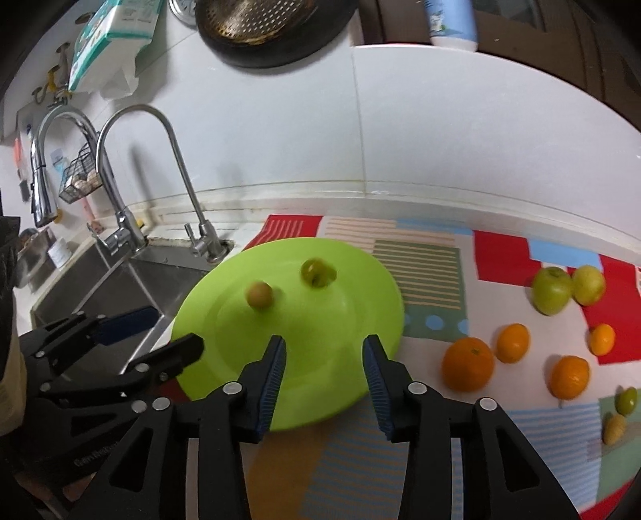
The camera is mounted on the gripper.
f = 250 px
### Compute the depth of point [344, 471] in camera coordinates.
123 millimetres

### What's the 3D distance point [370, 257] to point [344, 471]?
199 millimetres

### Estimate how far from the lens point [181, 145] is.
351 millimetres

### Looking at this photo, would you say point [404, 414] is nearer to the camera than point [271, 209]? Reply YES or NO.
YES

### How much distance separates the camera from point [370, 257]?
252 millimetres

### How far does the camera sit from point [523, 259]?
234 millimetres

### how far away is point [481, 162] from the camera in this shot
237 millimetres

